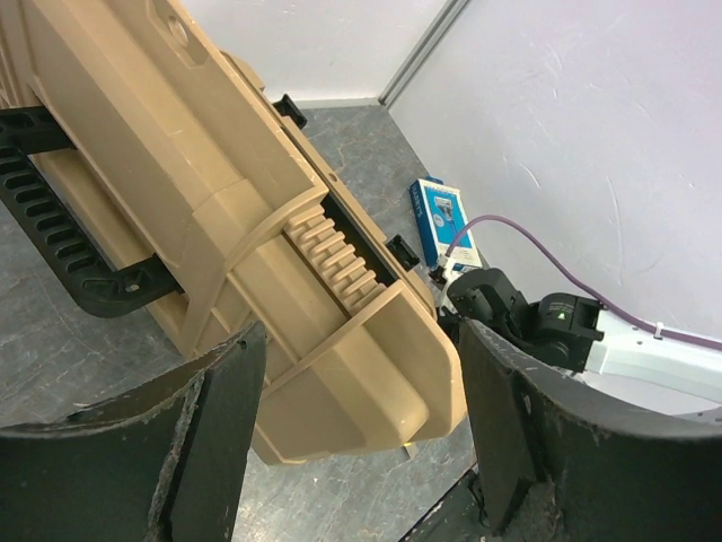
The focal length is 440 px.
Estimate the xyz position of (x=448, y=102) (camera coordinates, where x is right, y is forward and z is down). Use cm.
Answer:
(17.5, 95.6, -36.9)

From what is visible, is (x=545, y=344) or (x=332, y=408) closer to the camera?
(x=332, y=408)

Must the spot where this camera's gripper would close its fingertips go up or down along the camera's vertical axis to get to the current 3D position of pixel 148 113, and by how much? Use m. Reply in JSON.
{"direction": "up", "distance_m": 0.093}

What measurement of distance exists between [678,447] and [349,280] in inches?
6.26

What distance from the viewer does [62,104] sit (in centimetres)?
25.0

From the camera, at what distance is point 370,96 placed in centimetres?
102.1

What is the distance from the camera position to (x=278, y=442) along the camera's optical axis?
0.972ft

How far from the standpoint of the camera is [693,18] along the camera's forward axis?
2.078 ft

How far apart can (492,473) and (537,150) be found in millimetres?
843

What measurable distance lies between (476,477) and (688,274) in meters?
0.483

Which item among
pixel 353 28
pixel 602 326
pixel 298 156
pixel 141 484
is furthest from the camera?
pixel 353 28

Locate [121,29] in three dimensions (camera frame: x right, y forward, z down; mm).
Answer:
(-119, 212, -117)

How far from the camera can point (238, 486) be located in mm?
117

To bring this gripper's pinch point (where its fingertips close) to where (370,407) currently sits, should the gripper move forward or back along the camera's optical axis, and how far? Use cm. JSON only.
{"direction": "forward", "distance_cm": 4.4}

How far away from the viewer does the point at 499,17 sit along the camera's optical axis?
2.718 ft

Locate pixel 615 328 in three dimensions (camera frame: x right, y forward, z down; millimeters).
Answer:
(265, 469, 60)

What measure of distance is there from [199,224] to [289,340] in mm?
67

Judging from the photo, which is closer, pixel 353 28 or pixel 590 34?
pixel 590 34

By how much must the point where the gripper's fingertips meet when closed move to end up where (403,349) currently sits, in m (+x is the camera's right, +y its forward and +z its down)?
(0.018, 0.048, 0.015)

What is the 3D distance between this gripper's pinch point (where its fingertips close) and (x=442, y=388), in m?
0.065

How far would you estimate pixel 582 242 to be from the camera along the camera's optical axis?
0.835m

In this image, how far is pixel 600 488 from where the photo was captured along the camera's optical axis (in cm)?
6.0

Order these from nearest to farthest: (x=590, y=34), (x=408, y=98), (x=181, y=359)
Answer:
(x=181, y=359) → (x=590, y=34) → (x=408, y=98)

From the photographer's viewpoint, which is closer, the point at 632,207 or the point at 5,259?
the point at 5,259

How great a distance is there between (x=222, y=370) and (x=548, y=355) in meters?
0.451

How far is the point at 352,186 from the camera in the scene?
83.8cm

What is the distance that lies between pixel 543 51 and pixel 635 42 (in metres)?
0.151
